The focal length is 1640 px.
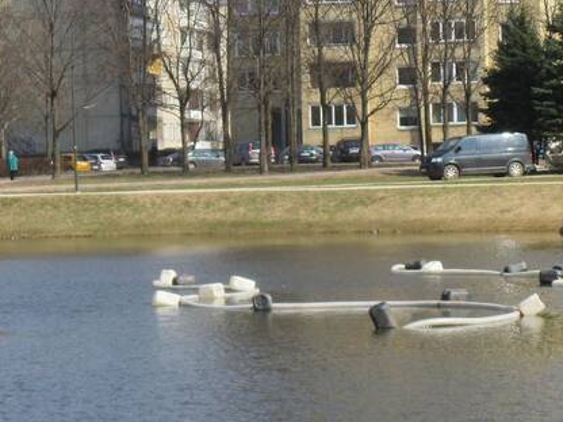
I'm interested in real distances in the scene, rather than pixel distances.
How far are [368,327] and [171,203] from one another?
1217 inches

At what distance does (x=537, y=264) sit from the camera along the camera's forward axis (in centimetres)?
3917

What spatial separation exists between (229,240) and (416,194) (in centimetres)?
764

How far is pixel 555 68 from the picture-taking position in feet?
253

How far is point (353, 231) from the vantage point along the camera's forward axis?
53.6 meters

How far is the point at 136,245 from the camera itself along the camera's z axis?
51862 mm

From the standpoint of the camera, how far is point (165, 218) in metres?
57.1

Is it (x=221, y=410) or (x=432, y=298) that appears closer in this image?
(x=221, y=410)

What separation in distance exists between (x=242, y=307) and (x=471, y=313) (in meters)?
4.59

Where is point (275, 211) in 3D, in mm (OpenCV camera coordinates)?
(-204, 26, 55981)

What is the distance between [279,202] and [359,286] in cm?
2208

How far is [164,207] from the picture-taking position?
57868 mm

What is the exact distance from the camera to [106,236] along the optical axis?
56047mm

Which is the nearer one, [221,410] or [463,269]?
[221,410]

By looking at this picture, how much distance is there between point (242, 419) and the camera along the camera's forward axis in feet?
62.4

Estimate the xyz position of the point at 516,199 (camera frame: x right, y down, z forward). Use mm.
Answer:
(7855, -386, 54698)

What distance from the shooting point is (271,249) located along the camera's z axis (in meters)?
47.7

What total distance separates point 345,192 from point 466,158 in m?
14.5

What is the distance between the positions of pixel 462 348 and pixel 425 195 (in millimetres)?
32091

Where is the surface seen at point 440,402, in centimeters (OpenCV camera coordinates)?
(192, 232, 1972)
